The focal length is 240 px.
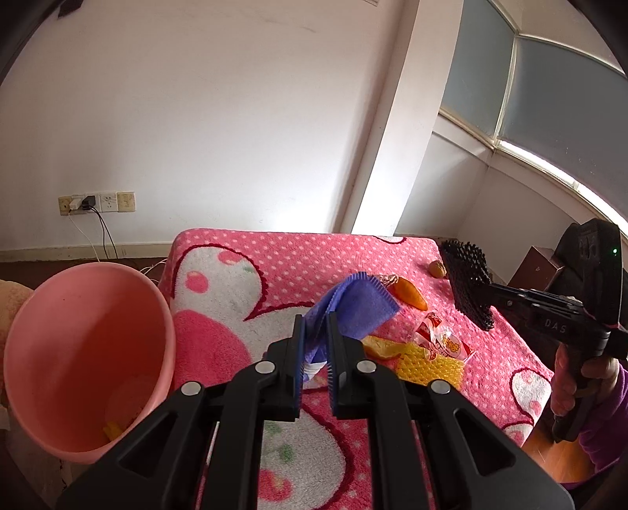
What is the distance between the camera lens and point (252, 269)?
30.9 cm

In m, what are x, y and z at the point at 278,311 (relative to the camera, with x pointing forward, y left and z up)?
(0.267, 0.042, -0.059)

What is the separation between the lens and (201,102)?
2.177 feet

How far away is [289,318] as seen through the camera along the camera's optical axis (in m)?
0.26

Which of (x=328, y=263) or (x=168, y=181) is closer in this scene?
(x=328, y=263)

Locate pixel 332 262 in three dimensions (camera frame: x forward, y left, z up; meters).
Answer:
(0.370, -0.027, -0.006)

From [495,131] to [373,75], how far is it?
4.197ft

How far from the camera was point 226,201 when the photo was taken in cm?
94.2

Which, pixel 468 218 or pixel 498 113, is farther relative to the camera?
pixel 468 218

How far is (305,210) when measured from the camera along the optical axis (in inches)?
43.88

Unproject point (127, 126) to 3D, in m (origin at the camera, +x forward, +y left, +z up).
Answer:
(0.584, 0.688, 0.488)

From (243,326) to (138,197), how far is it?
35.05 inches

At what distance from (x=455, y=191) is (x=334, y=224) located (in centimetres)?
103.1

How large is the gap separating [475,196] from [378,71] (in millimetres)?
1380

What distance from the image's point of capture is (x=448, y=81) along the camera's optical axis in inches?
38.59

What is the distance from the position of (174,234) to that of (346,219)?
0.81 metres

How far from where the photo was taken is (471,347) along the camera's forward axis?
28.1cm

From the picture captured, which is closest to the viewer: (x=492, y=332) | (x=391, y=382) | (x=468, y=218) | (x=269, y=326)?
(x=391, y=382)

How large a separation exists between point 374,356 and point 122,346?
331 mm

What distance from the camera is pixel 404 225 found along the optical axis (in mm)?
1555

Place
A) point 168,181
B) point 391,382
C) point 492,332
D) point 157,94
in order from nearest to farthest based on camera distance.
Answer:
1. point 391,382
2. point 492,332
3. point 157,94
4. point 168,181

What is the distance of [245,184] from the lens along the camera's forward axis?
3.059 ft

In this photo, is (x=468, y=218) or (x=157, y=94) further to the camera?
(x=468, y=218)
